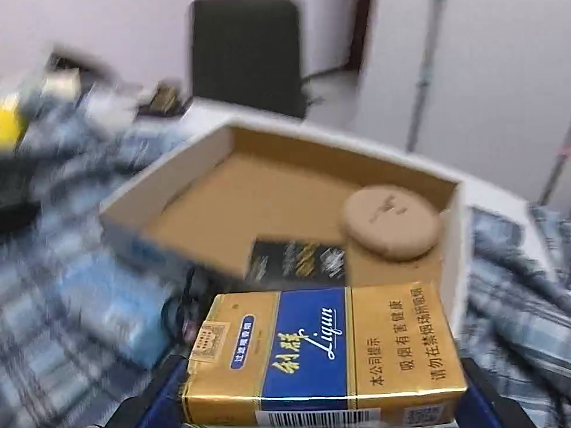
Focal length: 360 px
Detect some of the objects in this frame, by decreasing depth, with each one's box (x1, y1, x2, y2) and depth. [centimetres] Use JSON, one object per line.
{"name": "shallow cardboard box", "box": [101, 123, 468, 333], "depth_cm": 30.1}
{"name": "round beige case", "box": [342, 185, 442, 261], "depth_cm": 28.1}
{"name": "black card", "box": [246, 239, 346, 290], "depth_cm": 22.3}
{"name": "blue wrapper", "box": [59, 255, 174, 369], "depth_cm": 18.0}

